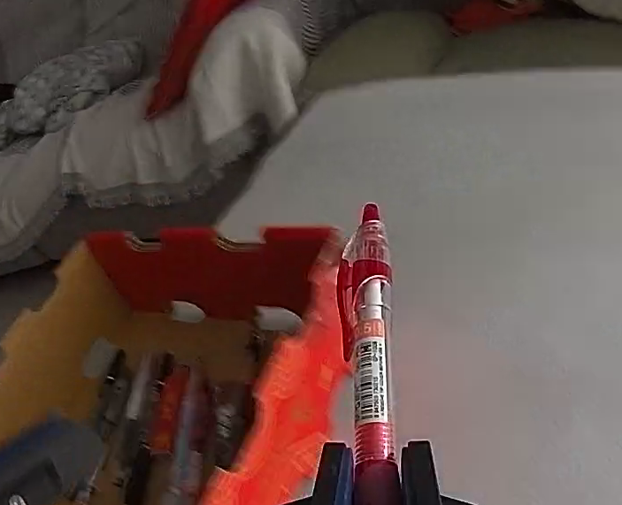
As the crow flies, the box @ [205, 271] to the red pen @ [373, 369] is 11 in.
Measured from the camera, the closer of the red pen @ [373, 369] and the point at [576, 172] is the red pen @ [373, 369].
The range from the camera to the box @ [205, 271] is 15 in.
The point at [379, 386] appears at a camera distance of 5 in.
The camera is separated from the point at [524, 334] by 12 in.
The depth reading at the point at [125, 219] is 51 in.
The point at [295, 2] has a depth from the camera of 43 in.
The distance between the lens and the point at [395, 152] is 21 in.
